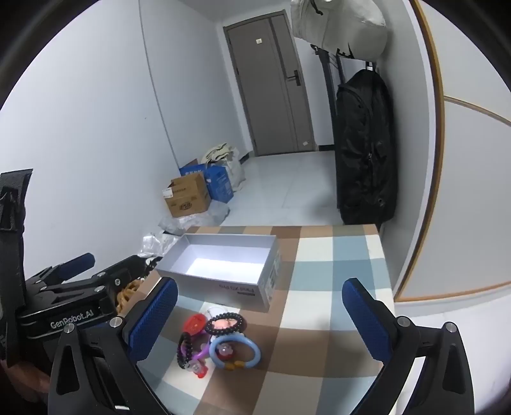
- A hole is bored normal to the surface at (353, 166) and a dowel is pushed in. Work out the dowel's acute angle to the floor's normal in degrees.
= 88
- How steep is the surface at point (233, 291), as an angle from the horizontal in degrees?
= 89
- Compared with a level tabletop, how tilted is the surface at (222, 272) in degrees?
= 0
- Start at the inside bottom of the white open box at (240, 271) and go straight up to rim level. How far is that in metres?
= 0.060
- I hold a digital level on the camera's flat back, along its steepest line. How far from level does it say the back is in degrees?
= 63
